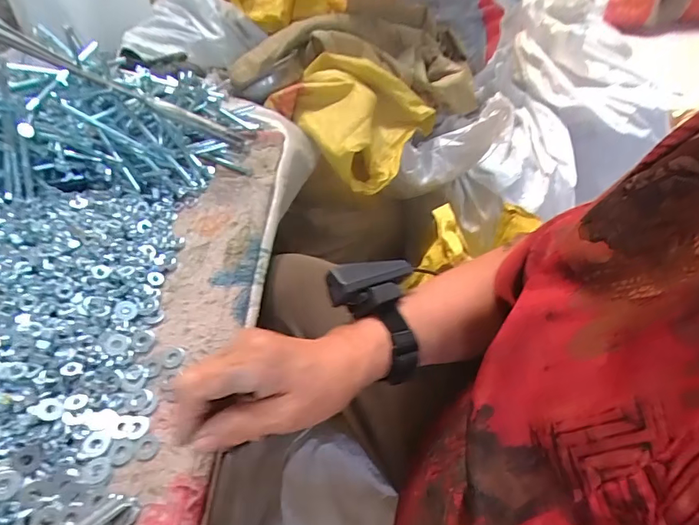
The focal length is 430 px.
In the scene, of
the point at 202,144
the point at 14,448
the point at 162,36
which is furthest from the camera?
the point at 162,36

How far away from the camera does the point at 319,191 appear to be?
0.725 metres

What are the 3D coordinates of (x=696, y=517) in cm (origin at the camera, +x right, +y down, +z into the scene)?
(12.5, 9.2, 15.5)

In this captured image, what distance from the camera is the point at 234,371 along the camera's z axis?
258mm

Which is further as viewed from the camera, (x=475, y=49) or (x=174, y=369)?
(x=475, y=49)

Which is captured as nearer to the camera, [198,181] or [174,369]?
[174,369]

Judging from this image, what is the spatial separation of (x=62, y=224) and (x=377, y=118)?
45.6cm

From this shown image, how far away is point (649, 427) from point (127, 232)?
0.450m

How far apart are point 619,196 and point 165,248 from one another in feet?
1.313

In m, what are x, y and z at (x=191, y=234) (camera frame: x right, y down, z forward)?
(-0.169, -0.030, 0.461)

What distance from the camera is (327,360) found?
0.294 meters

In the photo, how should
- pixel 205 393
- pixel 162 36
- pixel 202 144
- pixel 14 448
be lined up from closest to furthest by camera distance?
pixel 205 393 → pixel 14 448 → pixel 202 144 → pixel 162 36

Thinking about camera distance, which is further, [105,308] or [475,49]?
[475,49]

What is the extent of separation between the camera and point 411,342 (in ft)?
1.096

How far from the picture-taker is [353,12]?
0.696 meters

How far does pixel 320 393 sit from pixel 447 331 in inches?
5.14

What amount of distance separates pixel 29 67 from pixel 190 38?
38.1cm

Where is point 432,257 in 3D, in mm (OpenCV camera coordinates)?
(128, -8, 666)

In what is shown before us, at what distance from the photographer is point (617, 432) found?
0.660 feet

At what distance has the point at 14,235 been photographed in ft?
1.307

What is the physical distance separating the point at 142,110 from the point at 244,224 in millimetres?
183

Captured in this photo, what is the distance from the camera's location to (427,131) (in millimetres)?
756

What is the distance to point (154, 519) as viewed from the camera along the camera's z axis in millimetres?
297
